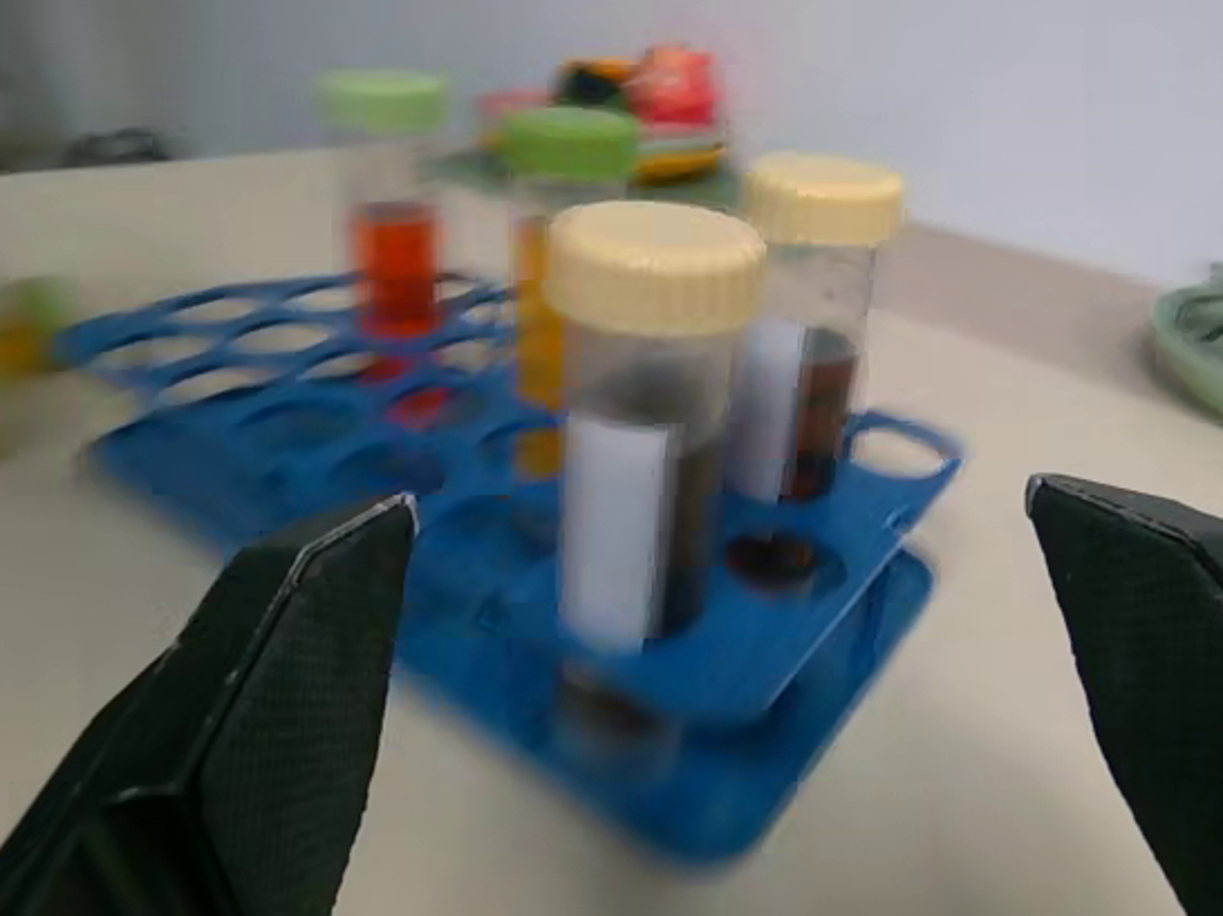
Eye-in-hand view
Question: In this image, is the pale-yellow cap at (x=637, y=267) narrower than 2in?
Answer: yes

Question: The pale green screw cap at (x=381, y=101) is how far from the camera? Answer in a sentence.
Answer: That's 9.5in.

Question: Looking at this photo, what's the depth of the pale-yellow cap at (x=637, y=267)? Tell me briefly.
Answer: Roughly 5.0in from the viewpoint.

